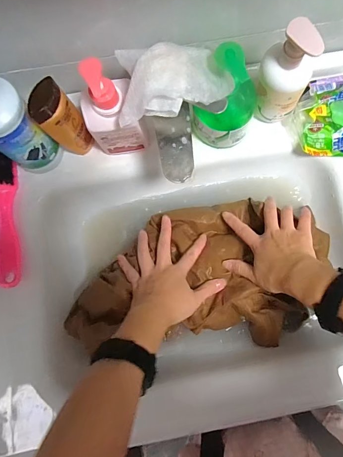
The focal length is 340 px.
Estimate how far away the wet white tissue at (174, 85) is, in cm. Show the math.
Edges: (121, 108), (234, 86)
Actual size ≈ 12.4 cm
Size in pixels = √((234 - 121)² + (108 - 86)²) = 115 px
Distance = focal length × actual size / size in pixels = 340 × 12.4 / 115 = 36.7 cm
